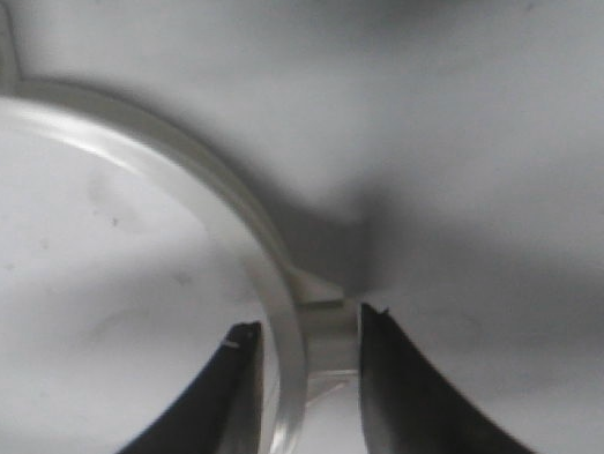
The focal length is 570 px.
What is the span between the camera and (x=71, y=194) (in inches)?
5.15

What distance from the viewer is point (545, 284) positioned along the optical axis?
0.139 meters

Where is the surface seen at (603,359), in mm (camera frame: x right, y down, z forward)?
(76, 34, 146)

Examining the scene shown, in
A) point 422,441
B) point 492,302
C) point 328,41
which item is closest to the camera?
point 422,441

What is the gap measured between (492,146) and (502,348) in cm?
5.2

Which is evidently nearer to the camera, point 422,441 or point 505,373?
point 422,441

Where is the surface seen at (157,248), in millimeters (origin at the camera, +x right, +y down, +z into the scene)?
(-34, 5, 135)

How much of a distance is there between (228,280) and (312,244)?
22mm

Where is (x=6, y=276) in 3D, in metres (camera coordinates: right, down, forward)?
(-0.071, 0.012, 0.138)

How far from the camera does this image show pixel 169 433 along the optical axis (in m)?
0.076

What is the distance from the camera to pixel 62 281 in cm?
13.8

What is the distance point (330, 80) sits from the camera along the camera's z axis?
0.402 ft

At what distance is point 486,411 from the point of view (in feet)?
0.498

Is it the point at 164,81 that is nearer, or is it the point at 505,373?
the point at 164,81

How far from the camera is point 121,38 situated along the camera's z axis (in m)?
0.119

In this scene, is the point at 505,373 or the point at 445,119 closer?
the point at 445,119

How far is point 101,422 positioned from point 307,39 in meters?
0.110

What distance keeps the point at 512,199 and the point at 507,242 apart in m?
0.011

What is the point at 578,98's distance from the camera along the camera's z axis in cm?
12.4

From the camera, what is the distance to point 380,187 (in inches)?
5.15

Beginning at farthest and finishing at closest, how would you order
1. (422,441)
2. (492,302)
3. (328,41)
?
(492,302)
(328,41)
(422,441)

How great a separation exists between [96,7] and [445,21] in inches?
2.86

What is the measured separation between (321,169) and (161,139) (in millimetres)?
36
